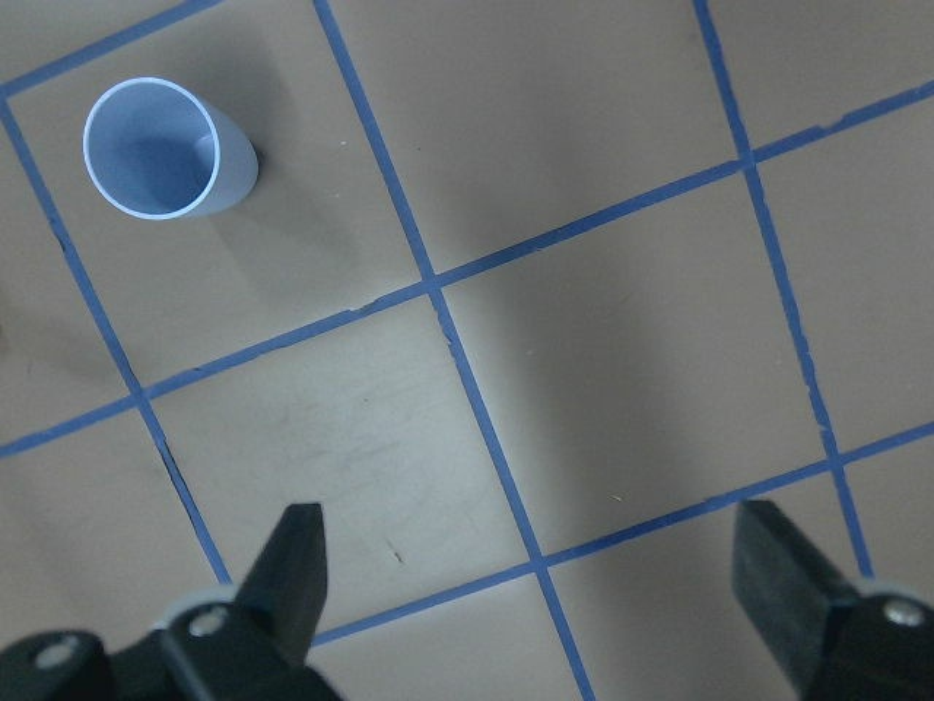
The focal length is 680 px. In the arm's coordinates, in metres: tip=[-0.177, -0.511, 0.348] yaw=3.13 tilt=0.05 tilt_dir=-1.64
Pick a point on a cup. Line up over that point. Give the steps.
Cup: pixel (170, 151)
Going straight down, the gripper lands at: (504, 325)
Gap right in the image ≈ -0.229 m
Gap up in the image ≈ 0.126 m
Image right, in the arm's axes = (cos(yaw), sin(yaw)) = (cos(3.13), sin(3.13)) = (-1.000, 0.012)
Image up, in the arm's axes = (-sin(yaw), cos(yaw)) = (-0.012, -1.000)
Move = gap right * image right + gap up * image up = -0.229 * (-1.000, 0.012) + 0.126 * (-0.012, -1.000) = (0.227, -0.129) m
Goal = tip + move = (-0.177, -0.511) + (0.227, -0.129) = (0.050, -0.640) m
Distance to move = sqrt(0.227^2 + (-0.129)^2) = 0.261 m
Lined up to begin with (within 0.02 m)? 0.261 >= 0.02, so no
